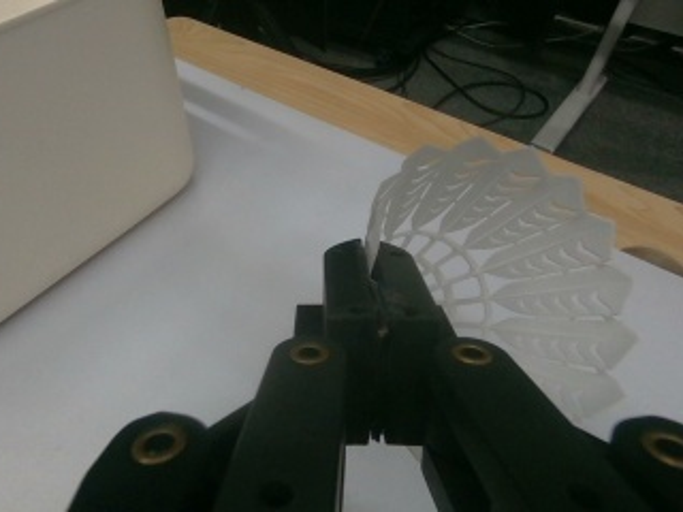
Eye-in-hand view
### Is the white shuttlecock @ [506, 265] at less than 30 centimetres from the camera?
Yes.

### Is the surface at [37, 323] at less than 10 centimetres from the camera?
No.

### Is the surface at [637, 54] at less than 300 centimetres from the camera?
Yes.

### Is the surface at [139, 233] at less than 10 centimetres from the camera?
No.

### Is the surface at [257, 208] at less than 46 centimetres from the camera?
Yes.

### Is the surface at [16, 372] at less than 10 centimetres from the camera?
No.

